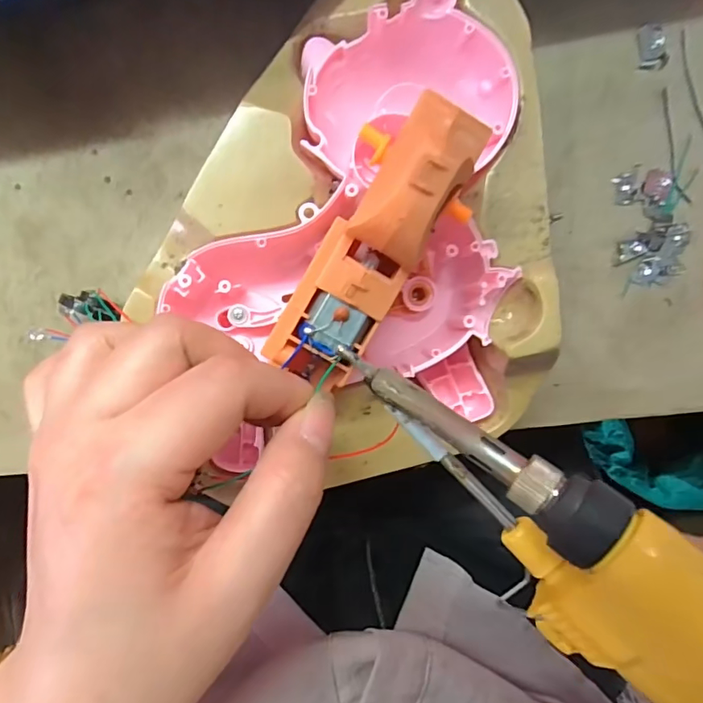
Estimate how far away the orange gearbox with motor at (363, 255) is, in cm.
14.2
